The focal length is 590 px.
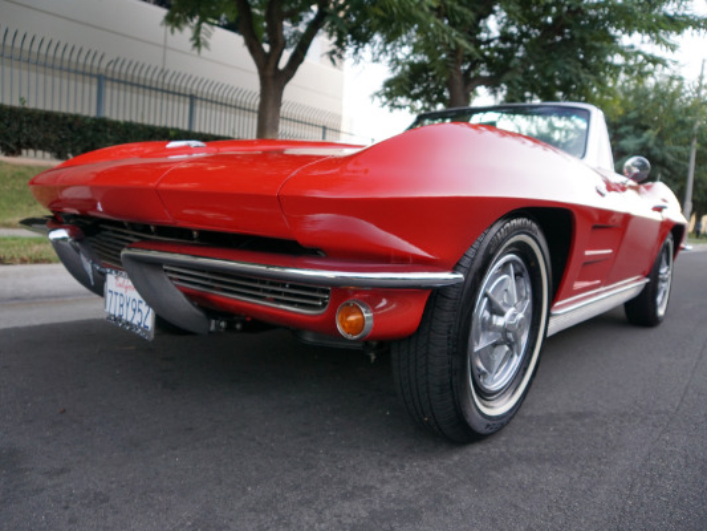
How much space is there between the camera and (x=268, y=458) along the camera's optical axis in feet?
6.24

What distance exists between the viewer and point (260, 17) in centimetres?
1003

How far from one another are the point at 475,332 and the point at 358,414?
59cm

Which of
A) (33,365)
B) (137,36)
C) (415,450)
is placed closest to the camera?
(415,450)

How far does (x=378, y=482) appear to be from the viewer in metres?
1.79

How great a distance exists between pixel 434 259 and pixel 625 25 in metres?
9.33

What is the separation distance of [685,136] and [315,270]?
867 inches

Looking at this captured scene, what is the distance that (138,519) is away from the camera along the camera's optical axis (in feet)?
4.99

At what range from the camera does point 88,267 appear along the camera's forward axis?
2.43m

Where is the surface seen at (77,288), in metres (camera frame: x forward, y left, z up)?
(4.21, 1.97, -0.17)

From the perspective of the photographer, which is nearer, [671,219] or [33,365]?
[33,365]

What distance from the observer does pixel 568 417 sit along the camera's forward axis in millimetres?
2435

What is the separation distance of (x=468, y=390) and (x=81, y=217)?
180 centimetres

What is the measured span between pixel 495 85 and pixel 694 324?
7.41 meters

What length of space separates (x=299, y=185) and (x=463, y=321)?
2.16 ft

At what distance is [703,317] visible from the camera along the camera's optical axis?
5.01 metres

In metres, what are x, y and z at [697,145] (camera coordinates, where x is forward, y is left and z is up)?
(21.10, -12.10, 4.23)

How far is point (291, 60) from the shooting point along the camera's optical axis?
363 inches

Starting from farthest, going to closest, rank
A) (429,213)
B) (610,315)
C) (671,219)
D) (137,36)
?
(137,36) > (610,315) > (671,219) > (429,213)

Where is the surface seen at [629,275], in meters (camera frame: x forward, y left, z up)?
(3.52, -1.62, -0.06)

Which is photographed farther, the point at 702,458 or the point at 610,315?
the point at 610,315

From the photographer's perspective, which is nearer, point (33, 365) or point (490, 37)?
point (33, 365)

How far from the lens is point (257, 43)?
896cm
